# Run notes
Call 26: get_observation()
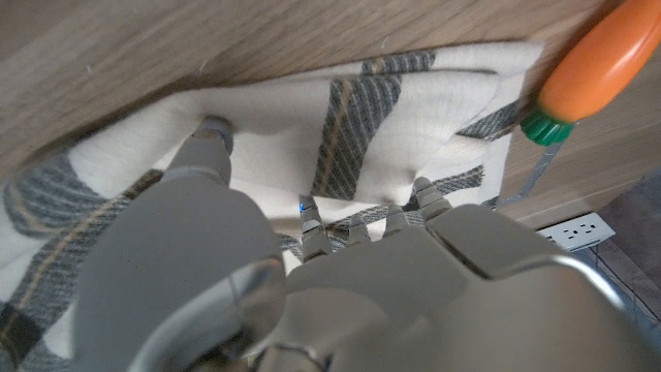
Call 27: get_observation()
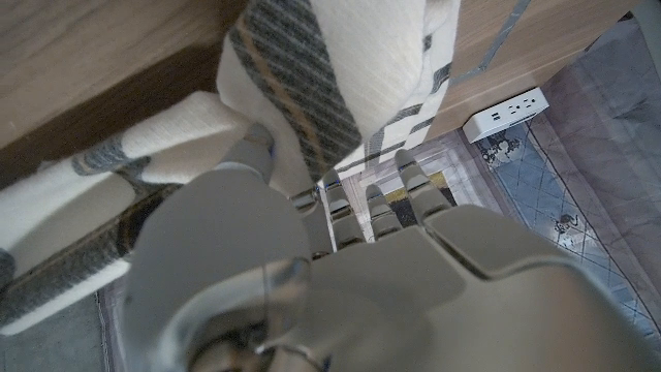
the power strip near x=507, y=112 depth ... 49 cm
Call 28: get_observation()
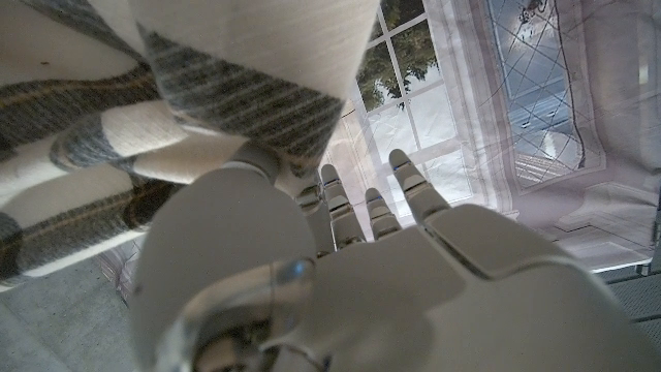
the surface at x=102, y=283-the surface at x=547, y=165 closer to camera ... The surface at x=547, y=165
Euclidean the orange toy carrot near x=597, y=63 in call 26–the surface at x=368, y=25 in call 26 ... 14 cm
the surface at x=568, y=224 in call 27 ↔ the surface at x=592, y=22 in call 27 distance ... 37 cm
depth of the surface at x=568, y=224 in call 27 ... 50 cm
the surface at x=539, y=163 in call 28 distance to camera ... 50 cm
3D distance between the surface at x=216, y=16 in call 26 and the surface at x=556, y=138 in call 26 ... 24 cm
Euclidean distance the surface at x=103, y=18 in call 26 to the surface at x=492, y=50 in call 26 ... 20 cm
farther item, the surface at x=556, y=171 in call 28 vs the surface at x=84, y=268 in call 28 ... The surface at x=84, y=268 in call 28
